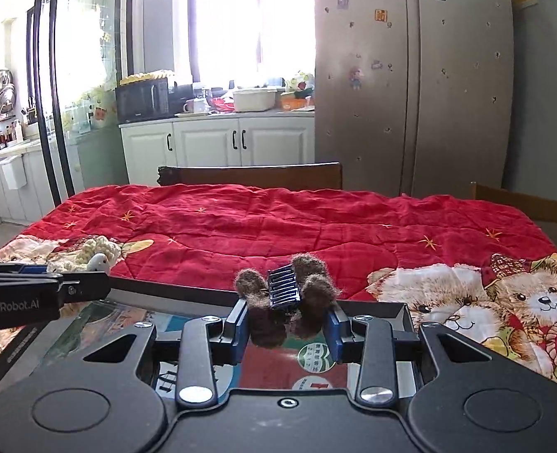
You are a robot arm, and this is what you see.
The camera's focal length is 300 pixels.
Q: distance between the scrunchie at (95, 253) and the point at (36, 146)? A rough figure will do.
Straight line: 2.6 m.
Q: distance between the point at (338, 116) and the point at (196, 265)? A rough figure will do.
Straight line: 1.1 m.
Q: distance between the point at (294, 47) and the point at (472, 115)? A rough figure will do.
Straight line: 1.3 m.
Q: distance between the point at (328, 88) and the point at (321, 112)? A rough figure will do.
Straight line: 0.1 m.
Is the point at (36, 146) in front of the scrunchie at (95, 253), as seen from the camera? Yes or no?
No
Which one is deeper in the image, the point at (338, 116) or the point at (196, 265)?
Probably the point at (338, 116).
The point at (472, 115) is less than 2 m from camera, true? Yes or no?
Yes
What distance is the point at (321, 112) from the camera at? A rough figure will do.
The point at (321, 112) sits about 1.2 m away.
